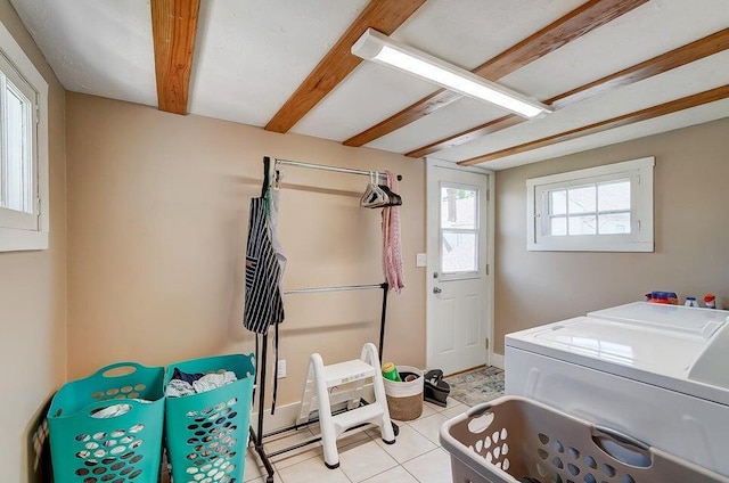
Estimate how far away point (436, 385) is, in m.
2.86
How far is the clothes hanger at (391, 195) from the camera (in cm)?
244.1
